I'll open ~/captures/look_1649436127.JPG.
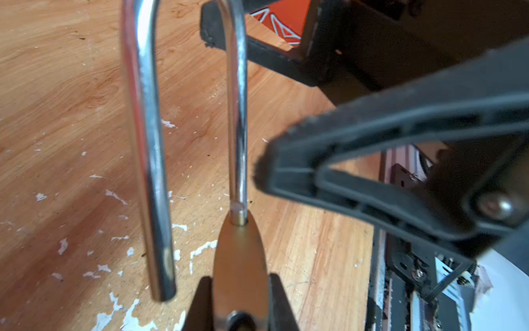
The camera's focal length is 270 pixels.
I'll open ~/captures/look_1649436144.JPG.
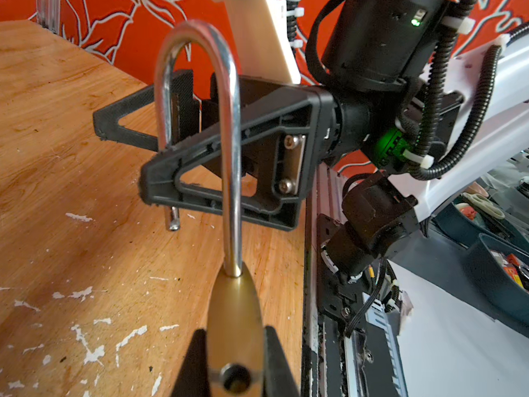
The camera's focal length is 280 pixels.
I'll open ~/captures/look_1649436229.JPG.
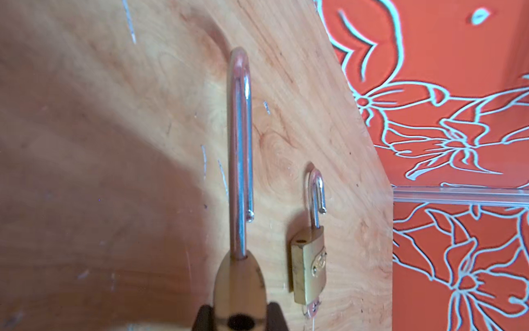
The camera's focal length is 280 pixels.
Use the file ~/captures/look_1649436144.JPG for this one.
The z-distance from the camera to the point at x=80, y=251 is 0.274 metres.
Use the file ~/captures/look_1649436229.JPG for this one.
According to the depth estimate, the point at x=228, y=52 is 0.144 metres from the camera.
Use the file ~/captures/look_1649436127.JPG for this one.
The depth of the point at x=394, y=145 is 0.064 metres.
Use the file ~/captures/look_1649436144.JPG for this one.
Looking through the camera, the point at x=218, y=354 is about 0.071 metres away.
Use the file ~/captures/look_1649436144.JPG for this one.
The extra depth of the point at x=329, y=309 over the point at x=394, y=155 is 0.145 metres.
